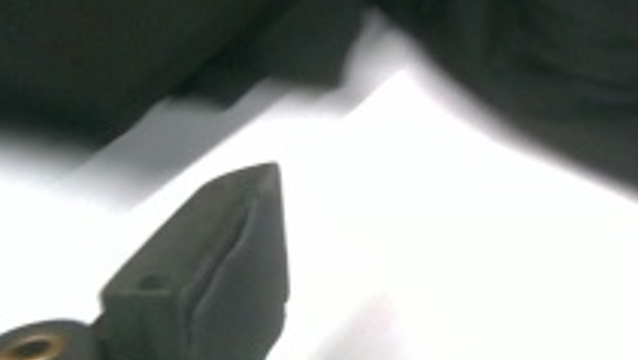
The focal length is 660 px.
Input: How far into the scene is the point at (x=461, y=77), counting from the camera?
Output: 19.1 cm
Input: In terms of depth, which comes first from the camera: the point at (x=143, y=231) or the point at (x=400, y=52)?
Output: the point at (x=143, y=231)
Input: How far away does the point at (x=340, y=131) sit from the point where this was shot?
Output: 17.8 cm
